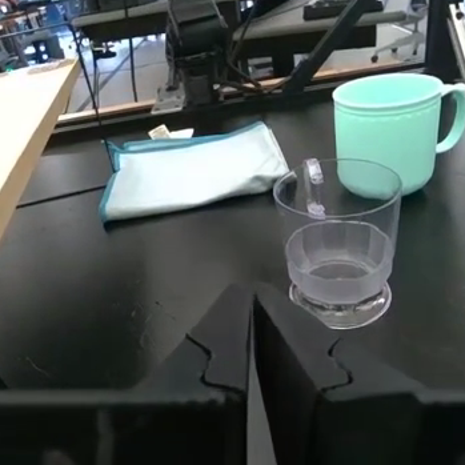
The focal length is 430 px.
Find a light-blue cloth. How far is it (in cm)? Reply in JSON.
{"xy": [176, 173], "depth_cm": 48.5}
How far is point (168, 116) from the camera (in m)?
0.669
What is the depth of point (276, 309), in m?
0.087
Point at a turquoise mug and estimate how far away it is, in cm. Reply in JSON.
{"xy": [392, 140], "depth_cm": 34.6}
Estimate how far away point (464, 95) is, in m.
0.371
